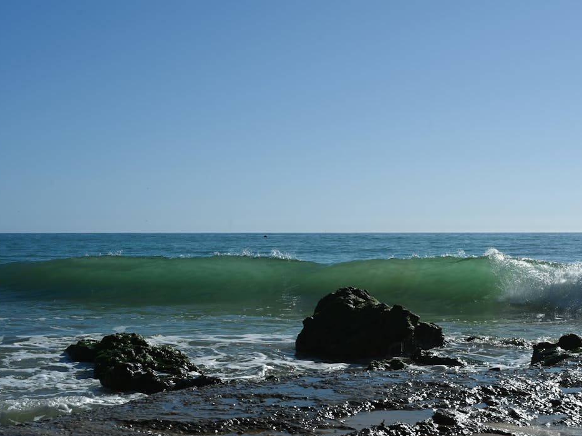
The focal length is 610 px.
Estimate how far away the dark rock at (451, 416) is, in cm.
443.0
